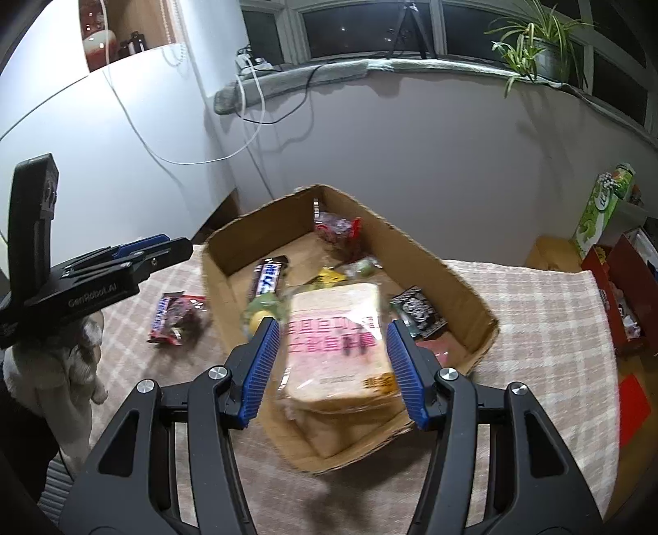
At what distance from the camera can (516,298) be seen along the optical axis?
0.216 meters

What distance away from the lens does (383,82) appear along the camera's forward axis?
444 millimetres

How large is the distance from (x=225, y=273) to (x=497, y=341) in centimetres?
31.3

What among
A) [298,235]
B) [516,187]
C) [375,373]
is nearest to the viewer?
[375,373]

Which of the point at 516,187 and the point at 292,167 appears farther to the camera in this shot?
the point at 292,167

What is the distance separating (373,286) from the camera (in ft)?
0.726

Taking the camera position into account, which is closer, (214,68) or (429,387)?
(429,387)

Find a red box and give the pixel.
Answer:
(617,288)

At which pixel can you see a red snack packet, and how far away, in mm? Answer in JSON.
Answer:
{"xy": [175, 317], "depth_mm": 235}

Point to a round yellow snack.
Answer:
(259, 315)

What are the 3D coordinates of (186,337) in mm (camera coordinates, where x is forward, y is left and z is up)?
(238, 158, -85)

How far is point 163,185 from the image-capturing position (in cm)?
50.1

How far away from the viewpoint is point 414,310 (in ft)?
0.687

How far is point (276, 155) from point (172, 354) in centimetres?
57.7

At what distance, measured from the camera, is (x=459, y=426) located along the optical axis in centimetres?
5.1

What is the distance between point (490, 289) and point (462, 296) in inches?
3.41

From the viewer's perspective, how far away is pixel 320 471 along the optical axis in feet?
0.337

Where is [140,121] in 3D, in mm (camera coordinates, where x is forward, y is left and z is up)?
(387, 429, 314)

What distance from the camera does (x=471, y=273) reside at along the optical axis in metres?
0.251

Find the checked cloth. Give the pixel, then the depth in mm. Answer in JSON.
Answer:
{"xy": [535, 321], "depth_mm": 192}

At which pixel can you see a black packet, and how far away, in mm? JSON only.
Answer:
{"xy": [418, 311], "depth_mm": 207}

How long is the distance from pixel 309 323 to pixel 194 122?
25.85 inches
